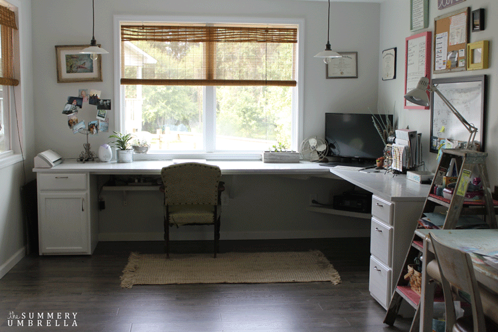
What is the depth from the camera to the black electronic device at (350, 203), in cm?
454.3
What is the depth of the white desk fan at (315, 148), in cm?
476.2
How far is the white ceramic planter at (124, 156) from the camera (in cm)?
449.2
